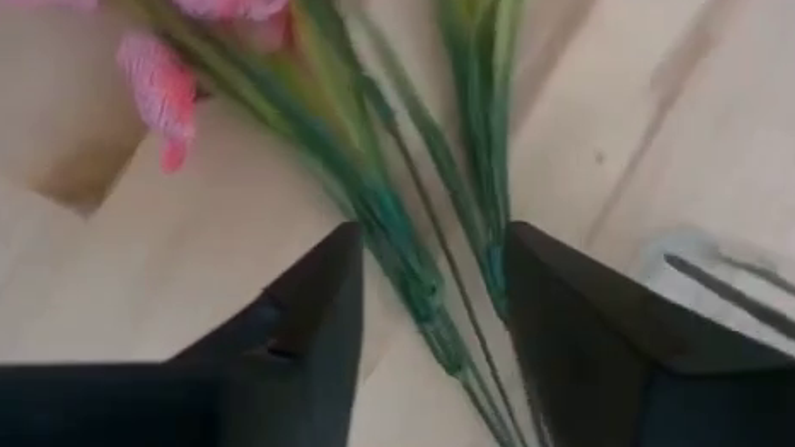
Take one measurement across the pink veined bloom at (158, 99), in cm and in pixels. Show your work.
Real size ≈ 1.4 cm
Opposite edges: (137, 108), (195, 84)
Size in pixels = √((195 − 137)² + (108 − 84)²) = 63 px
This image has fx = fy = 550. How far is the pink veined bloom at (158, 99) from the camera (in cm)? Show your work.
Depth = focal length × real size / size in pixels = 550 × 1.4 / 63 = 12.2 cm
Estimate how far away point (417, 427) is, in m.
0.18
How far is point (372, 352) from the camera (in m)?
0.17
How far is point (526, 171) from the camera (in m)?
0.18
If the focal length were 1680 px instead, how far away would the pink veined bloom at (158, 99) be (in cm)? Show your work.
Depth = focal length × real size / size in pixels = 1680 × 1.4 / 63 = 37.3 cm
